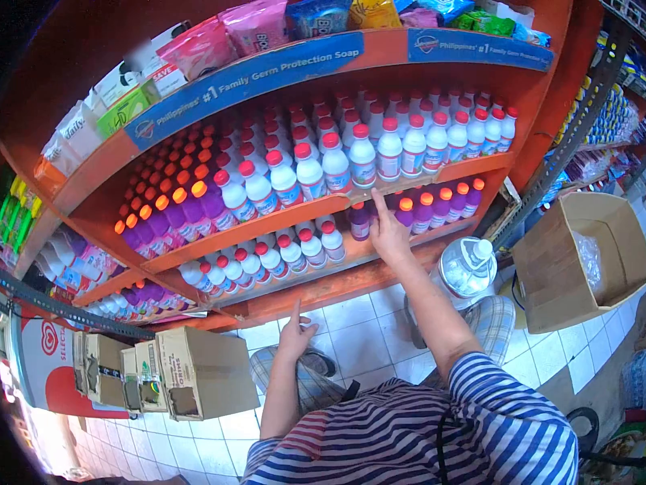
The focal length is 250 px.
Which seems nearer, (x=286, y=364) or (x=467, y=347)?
(x=467, y=347)

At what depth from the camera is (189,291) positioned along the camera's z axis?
627mm

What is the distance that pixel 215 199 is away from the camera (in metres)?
0.41

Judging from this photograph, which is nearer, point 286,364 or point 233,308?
point 286,364

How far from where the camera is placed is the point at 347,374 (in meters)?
0.86

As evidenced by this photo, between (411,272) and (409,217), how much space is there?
0.24 metres

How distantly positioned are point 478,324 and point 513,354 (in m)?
0.62

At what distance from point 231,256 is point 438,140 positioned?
0.56 metres

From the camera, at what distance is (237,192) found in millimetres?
391

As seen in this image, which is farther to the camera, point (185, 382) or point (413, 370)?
point (413, 370)

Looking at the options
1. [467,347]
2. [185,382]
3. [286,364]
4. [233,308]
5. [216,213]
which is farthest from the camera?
[233,308]

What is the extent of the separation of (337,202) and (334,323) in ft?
2.13

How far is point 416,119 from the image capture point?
0.35 metres

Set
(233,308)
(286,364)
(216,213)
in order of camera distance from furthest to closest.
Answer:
(233,308), (286,364), (216,213)

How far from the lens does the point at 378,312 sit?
0.95 m

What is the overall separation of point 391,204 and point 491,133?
314 millimetres

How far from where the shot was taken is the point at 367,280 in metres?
0.95

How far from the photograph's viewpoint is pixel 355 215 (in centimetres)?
64.6

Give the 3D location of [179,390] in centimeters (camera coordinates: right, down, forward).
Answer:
(-46.6, 45.5, 57.8)

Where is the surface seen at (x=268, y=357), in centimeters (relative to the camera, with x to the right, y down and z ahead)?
(-12.9, 25.7, 50.8)

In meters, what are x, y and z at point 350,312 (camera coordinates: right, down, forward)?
(0.110, 0.285, 0.982)

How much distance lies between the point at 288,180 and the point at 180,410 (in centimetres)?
77.7

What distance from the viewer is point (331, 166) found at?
38.7cm
